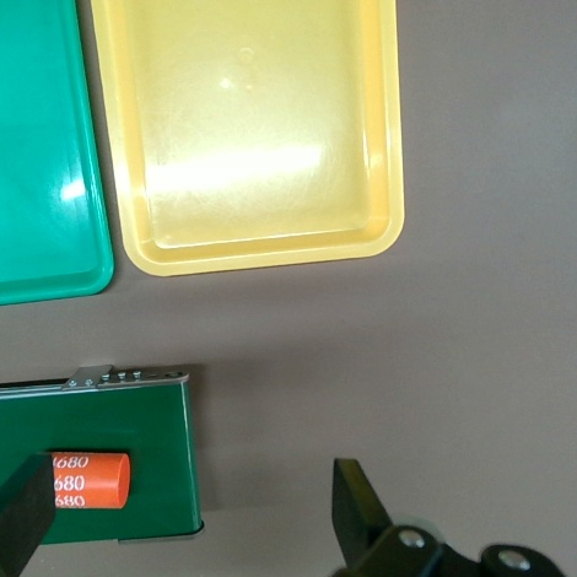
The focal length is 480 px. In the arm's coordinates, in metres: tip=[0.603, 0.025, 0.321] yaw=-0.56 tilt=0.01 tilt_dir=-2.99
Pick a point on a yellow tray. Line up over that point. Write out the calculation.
Yellow tray: at (254, 111)
Spot straight below the gripper: (218, 316)
Offset right in the picture: about 0.037 m
Offset up in the picture: about 0.198 m
Picture right, in the arm's axes = (cos(yaw), sin(yaw)) = (cos(-0.56), sin(-0.56)) = (0.847, -0.531)
Picture up, in the arm's axes = (-sin(yaw), cos(yaw)) = (0.531, 0.847)
Move = offset right * picture right + offset up * picture up = 0.037 * (0.847, -0.531) + 0.198 * (0.531, 0.847) = (0.136, 0.148) m
New position = tip + move = (0.603, 0.025) + (0.136, 0.148) = (0.739, 0.173) m
Length of the move = sqrt(0.136^2 + 0.148^2) = 0.201 m
Lined up before the move (within 0.02 m)? 0.201 >= 0.02, so no
